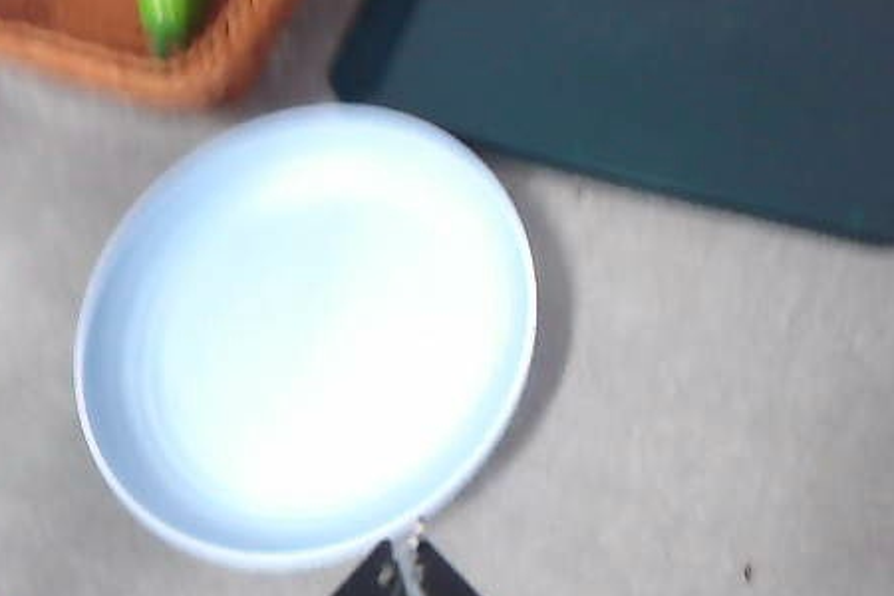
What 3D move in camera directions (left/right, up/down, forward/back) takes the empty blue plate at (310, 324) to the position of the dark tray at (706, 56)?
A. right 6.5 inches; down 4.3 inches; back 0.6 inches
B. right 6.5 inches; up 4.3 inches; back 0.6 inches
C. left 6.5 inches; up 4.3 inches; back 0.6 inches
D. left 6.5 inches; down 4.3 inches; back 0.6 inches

B

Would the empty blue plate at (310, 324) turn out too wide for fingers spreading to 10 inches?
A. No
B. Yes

A

